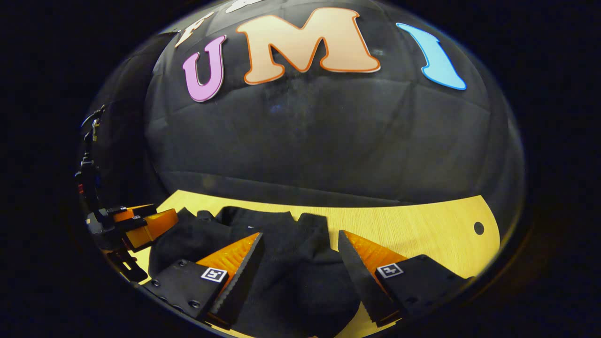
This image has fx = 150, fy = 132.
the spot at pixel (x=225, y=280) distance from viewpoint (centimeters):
6
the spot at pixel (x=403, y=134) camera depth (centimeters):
30
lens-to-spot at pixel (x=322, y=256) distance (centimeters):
20
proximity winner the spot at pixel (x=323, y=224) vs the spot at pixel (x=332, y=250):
spot at pixel (x=332, y=250)
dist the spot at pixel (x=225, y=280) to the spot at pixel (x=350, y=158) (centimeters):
39
